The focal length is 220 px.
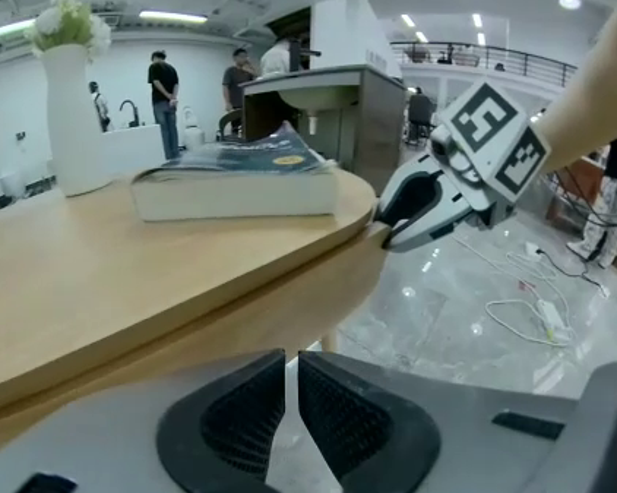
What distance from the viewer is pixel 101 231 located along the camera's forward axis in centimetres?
14.9

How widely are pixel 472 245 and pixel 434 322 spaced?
76.3 cm

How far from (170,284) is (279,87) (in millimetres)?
1099

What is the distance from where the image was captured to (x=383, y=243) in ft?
0.80

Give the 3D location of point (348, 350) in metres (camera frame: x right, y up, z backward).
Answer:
(0.113, -0.286, -0.576)

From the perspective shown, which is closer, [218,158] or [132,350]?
[132,350]

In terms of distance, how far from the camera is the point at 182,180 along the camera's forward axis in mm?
159

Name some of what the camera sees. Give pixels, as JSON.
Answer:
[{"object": "white vase", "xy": [76, 110]}]

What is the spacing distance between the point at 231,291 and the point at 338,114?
1.35 meters

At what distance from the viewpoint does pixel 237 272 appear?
0.12 m

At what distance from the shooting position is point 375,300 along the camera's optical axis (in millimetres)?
742

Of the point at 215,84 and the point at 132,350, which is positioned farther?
the point at 215,84

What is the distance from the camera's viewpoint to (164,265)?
12.1 cm

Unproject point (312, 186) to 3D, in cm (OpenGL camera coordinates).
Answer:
(0.3, 5.1, -18.4)

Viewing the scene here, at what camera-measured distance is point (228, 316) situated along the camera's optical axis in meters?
0.12

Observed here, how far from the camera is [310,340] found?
0.659 ft

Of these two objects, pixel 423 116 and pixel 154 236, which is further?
pixel 423 116

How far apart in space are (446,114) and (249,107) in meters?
1.24
